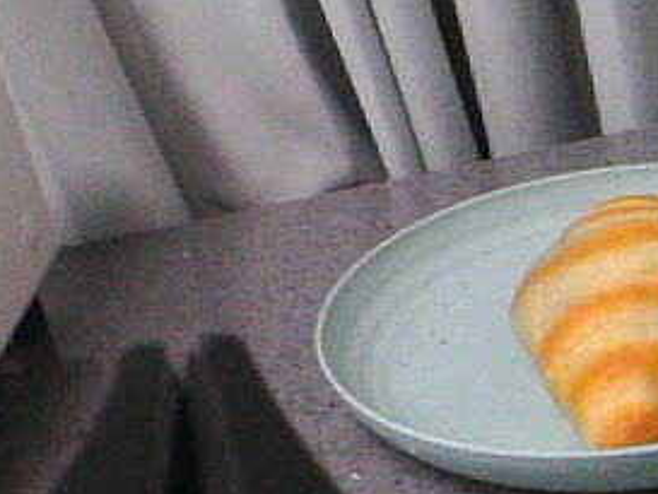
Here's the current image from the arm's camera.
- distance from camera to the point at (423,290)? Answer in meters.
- 0.501 m.
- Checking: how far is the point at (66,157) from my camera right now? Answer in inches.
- 25.6 in.
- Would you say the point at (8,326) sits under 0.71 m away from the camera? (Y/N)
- Y.
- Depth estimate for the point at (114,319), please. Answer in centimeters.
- 57.0 cm.
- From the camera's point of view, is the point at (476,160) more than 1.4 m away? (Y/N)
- N.
